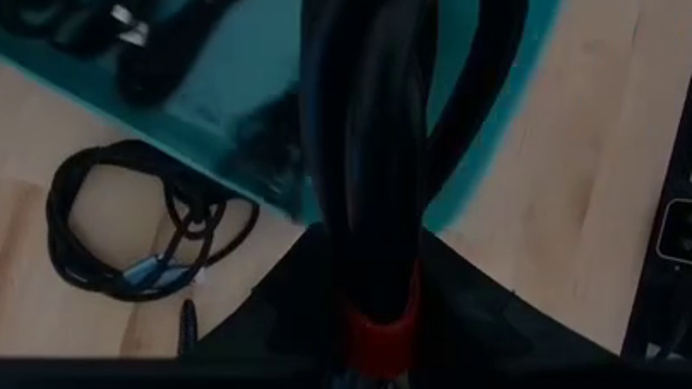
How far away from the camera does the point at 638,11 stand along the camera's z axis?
40.8 centimetres

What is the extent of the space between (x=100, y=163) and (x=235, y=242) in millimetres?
92

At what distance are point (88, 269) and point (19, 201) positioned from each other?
5.5 centimetres

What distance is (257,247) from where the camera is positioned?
1.133 feet

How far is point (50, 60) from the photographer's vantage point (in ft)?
0.97

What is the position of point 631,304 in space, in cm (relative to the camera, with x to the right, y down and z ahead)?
(20.8, 7.9, 41.7)

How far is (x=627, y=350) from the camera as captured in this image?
41.7 cm

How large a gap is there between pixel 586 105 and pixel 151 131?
11.76 inches

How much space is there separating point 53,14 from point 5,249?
13.6 centimetres

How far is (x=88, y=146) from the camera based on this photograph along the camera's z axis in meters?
0.32

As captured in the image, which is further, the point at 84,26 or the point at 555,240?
the point at 555,240

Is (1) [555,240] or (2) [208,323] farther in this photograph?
(1) [555,240]

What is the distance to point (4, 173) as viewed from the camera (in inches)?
12.08

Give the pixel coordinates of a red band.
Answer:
(382,343)

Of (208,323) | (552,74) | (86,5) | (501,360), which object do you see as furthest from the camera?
(552,74)

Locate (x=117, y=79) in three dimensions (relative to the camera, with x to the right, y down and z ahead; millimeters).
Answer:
(-132, -66, 309)

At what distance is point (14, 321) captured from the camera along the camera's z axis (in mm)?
312

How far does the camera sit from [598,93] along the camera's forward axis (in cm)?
40.3
